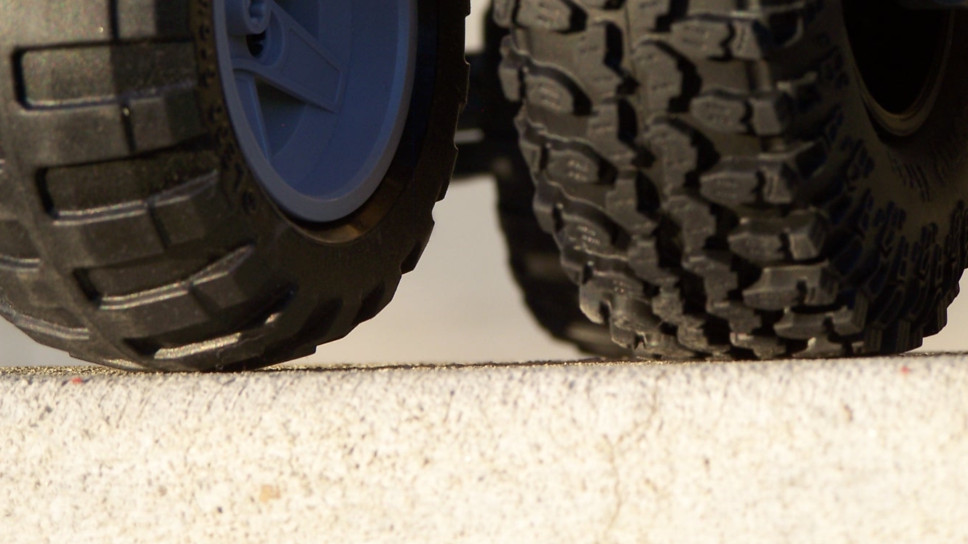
<question>please estimate depth for the black rubber tire at (521,220)</question>
<answer>32 cm</answer>
<question>please estimate depth for the five-spoke rim</question>
<answer>25 cm</answer>
<question>please estimate depth for the spot at (592,388)</question>
<answer>19 cm</answer>
